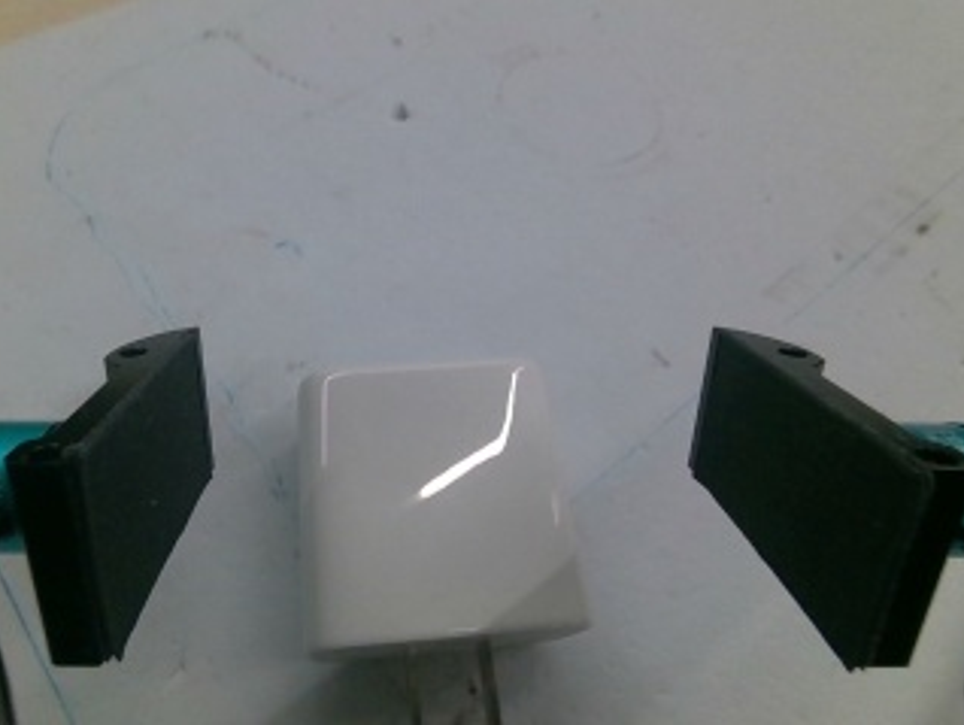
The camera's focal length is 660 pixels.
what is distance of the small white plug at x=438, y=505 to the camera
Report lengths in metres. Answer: Roughly 0.112 metres.
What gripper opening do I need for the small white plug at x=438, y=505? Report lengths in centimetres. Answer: About 4.5 centimetres.
